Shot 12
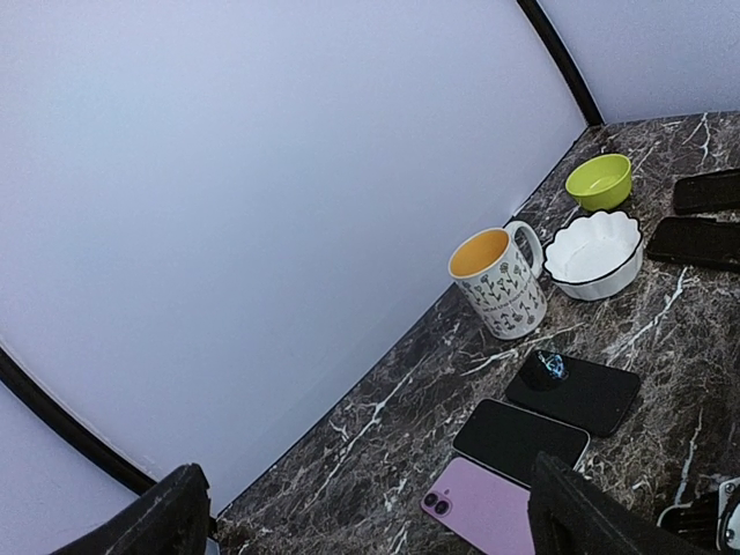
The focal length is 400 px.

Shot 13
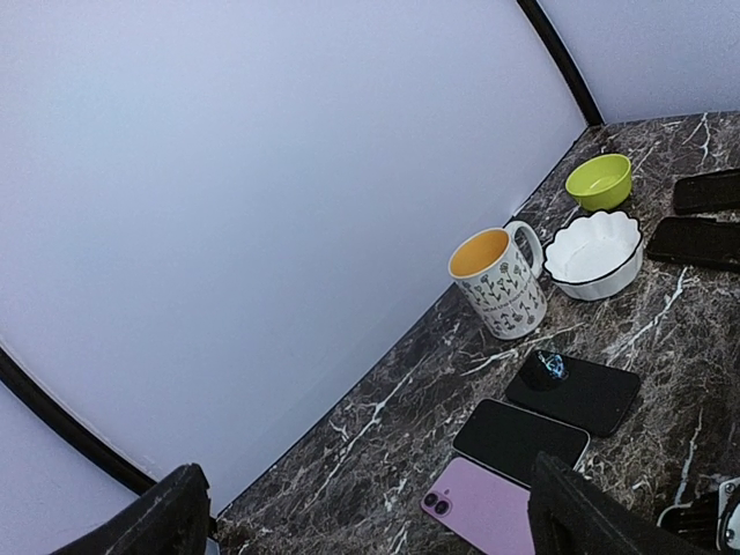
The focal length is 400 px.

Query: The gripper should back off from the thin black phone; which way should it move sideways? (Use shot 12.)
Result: left
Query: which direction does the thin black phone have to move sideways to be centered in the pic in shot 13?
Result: left
